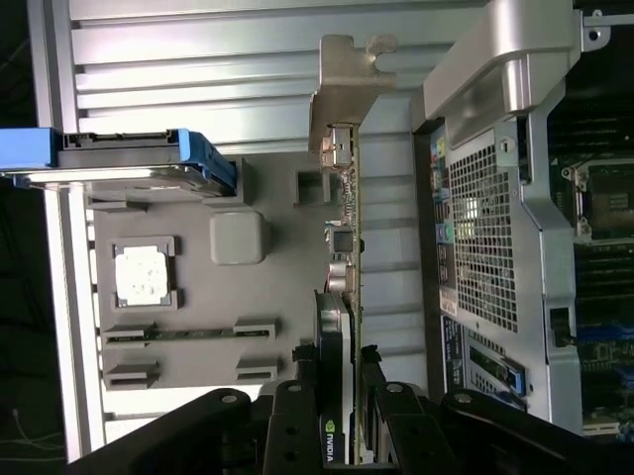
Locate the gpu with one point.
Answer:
[347, 228]

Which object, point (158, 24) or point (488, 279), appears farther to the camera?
point (158, 24)

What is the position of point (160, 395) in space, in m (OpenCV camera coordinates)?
(-0.145, 0.143, 0.361)

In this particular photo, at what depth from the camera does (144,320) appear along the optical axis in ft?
1.151

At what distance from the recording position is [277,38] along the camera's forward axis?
354mm

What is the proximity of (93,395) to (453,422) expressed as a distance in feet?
1.215

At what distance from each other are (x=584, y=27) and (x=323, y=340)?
0.202 m

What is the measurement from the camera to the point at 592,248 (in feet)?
1.129

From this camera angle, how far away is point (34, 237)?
1.178 metres

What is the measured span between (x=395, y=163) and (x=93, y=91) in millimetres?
287

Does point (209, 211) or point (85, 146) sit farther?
point (209, 211)

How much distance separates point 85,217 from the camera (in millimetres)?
356

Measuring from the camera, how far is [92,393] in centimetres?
36.0

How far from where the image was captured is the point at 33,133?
0.636 feet

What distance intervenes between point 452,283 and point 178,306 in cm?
23.4

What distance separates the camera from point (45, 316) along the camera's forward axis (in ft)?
3.877

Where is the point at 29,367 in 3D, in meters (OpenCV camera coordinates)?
(-0.883, 0.386, 1.187)

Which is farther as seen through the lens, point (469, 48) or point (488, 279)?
point (488, 279)
